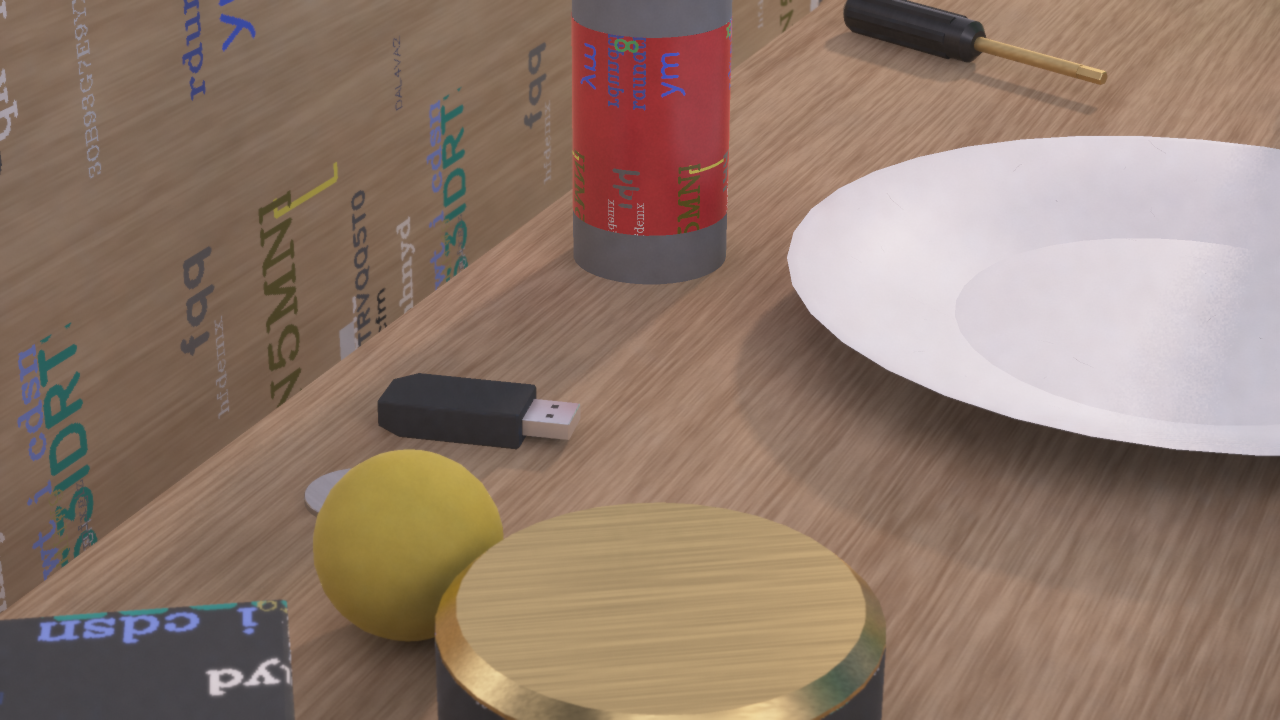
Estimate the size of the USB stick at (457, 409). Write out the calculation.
True size ≈ 5.0 cm
Opposite edges: (378, 401), (577, 422)
Apparent size = √((577 - 378)² + (422 - 401)²) = 200 px
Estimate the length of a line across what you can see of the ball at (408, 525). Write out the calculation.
True size ≈ 3.9 cm
Opposite edges: (344, 616), (454, 461)
Apparent size = √((454 - 344)² + (616 - 461)²) = 190 px
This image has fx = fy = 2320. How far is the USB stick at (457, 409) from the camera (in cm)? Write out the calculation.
Depth = focal length · true size / apparent size = 2320 · 5.0 / 200 = 58.0 cm
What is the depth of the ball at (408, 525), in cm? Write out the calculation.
Depth = focal length · true size / apparent size = 2320 · 3.9 / 190 = 47.6 cm
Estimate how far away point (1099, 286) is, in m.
0.652
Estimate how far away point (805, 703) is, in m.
0.408
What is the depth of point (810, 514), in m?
0.539
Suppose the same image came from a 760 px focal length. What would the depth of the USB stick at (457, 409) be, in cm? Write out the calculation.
Depth = focal length · true size / apparent size = 760 · 5.0 / 200 = 19.0 cm
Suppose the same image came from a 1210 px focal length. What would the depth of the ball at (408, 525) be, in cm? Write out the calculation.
Depth = focal length · true size / apparent size = 1210 · 3.9 / 190 = 24.8 cm
